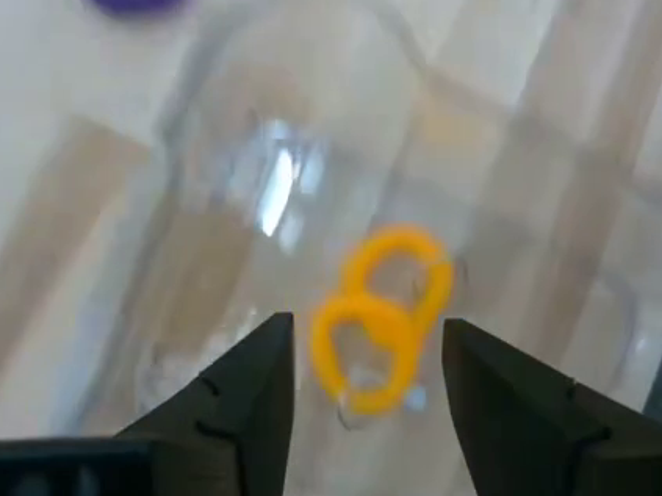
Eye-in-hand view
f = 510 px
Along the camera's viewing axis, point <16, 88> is 7.7in out.
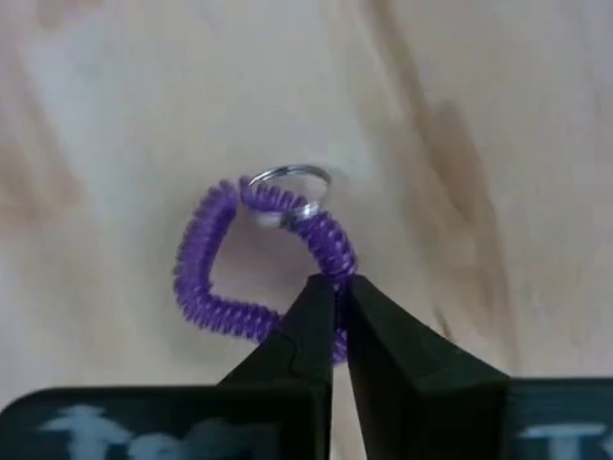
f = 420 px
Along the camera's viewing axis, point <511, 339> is 4.3in out.
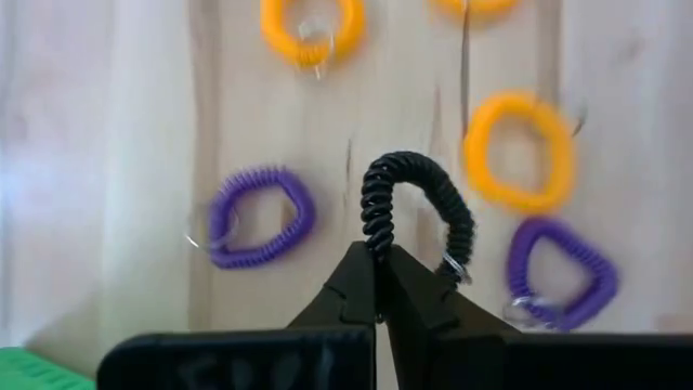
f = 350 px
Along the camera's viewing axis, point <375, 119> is 6.6in out.
